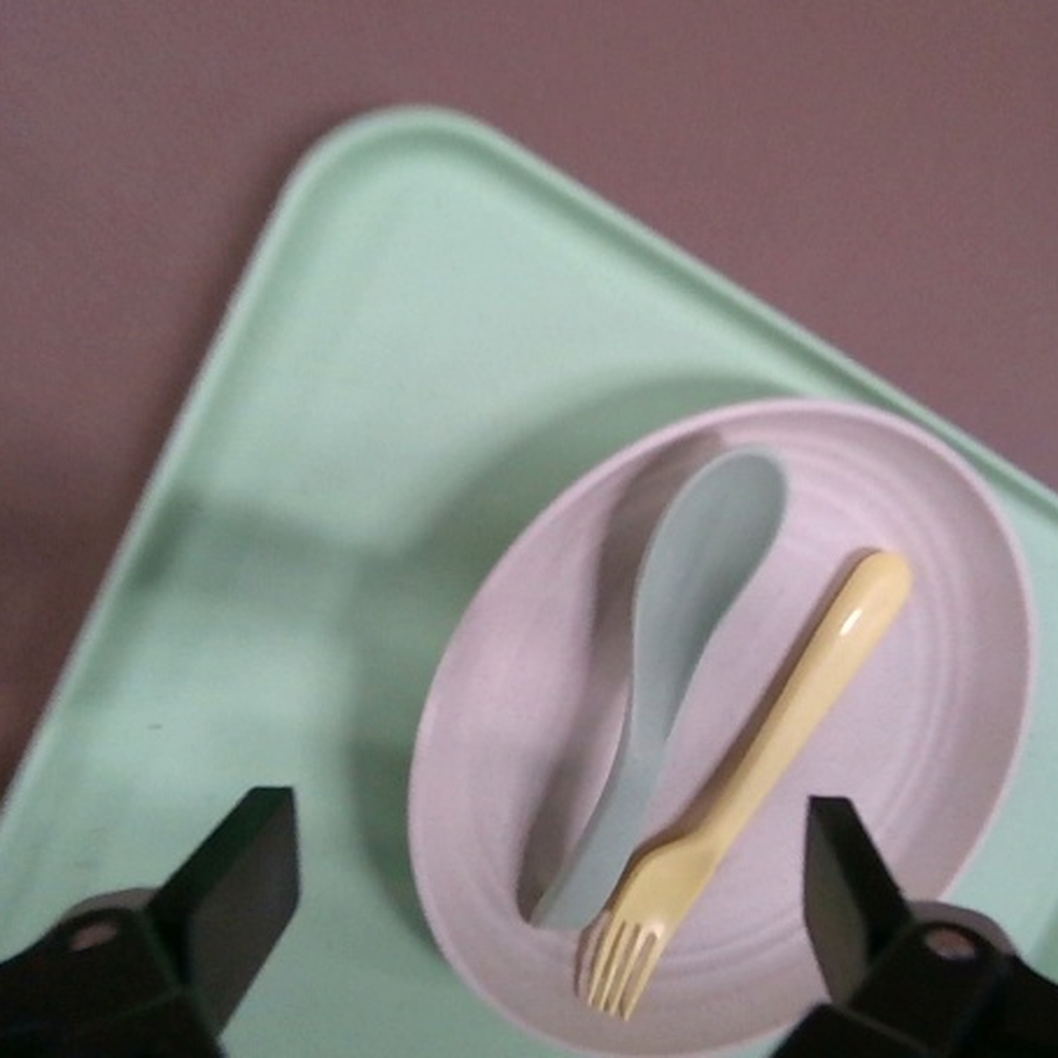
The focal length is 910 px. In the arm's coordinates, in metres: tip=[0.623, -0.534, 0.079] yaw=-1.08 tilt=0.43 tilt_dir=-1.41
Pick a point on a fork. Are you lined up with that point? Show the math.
Fork: pixel (672, 872)
Spot straight below the gripper: (463, 712)
Error right in the picture ≈ 0.060 m
Error up in the picture ≈ -0.065 m
Picture right, in the arm's axes = (cos(yaw), sin(yaw)) = (cos(-1.08), sin(-1.08)) = (0.471, -0.882)
Picture up, in the arm's axes = (-sin(yaw), cos(yaw)) = (0.882, 0.471)
Move = error right × picture right + error up × picture up = 0.060 × (0.471, -0.882) + (-0.065) × (0.882, 0.471) = (-0.029, -0.084) m
New position = tip + move = (0.623, -0.534) + (-0.029, -0.084) = (0.594, -0.618) m
Distance to move = √((-0.029)² + (-0.084)²) = 0.089 m
Lined up (within 0.02 m)? 0.089 ≥ 0.02, so no
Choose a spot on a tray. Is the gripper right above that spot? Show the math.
Tray: pixel (453, 329)
Spot straight below the gripper: (463, 712)
Error right in the picture ≈ 0.005 m
Error up in the picture ≈ 0.092 m
Picture right, in the arm's axes = (cos(yaw), sin(yaw)) = (cos(-1.08), sin(-1.08)) = (0.471, -0.882)
Picture up, in the arm's axes = (-sin(yaw), cos(yaw)) = (0.882, 0.471)
Move = error right × picture right + error up × picture up = 0.005 × (0.471, -0.882) + 0.092 × (0.882, 0.471) = (0.083, 0.039) m
New position = tip + move = (0.623, -0.534) + (0.083, 0.039) = (0.706, -0.495) m
Distance to move = √(0.083² + 0.039²) = 0.092 m
Lined up (within 0.02 m)? 0.092 ≥ 0.02, so no
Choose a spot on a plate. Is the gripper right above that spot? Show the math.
Plate: pixel (520, 721)
Spot straight below the gripper: (463, 712)
Error right in the picture ≈ 0.016 m
Error up in the picture ≈ -0.008 m
Picture right, in the arm's axes = (cos(yaw), sin(yaw)) = (cos(-1.08), sin(-1.08)) = (0.471, -0.882)
Picture up, in the arm's axes = (-sin(yaw), cos(yaw)) = (0.882, 0.471)
Move = error right × picture right + error up × picture up = 0.016 × (0.471, -0.882) + (-0.008) × (0.882, 0.471) = (0.000, -0.018) m
New position = tip + move = (0.623, -0.534) + (0.000, -0.018) = (0.623, -0.552) m
Distance to move = √(0.000² + (-0.018)²) = 0.018 m
Lined up (within 0.02 m)? 0.018 < 0.02, so yes
